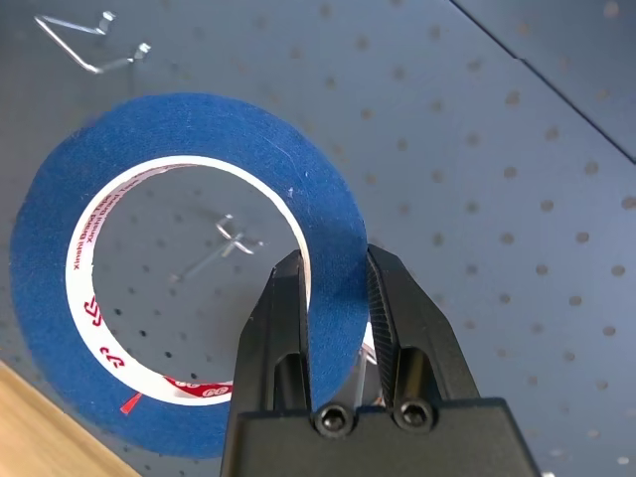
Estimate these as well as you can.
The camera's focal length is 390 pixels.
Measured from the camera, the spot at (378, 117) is 218 mm away.
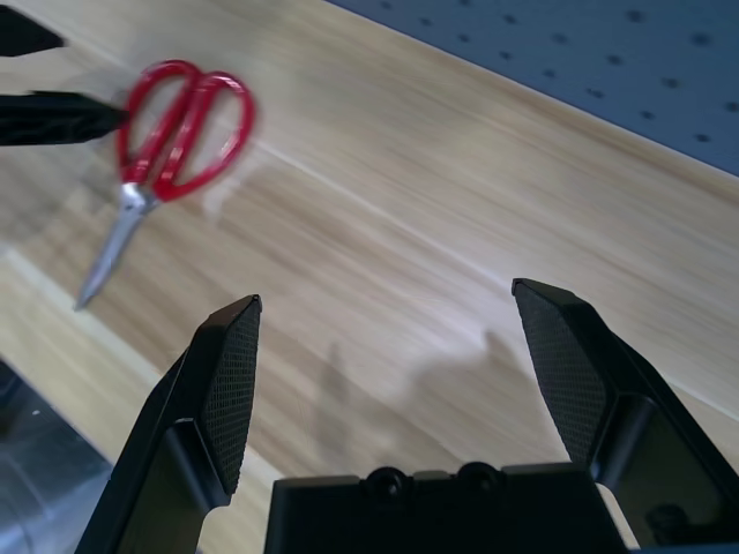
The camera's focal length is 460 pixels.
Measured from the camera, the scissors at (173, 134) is 281 mm away.
